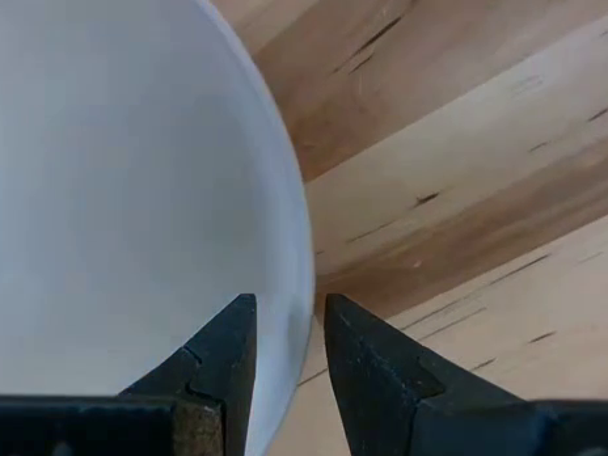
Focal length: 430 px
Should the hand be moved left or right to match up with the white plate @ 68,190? The side of the gripper that the white plate @ 68,190 is on is the left.
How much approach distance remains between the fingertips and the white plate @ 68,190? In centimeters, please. Depth-wise, along the approach, the white plate @ 68,190 lies in front of the fingers by 2.2 centimeters.
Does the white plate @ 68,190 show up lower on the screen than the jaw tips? No.
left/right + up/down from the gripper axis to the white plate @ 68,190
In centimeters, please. The sideways and vertical offset from the gripper's axis to the white plate @ 68,190 is 6.4 centimeters to the left and 2.7 centimeters up.
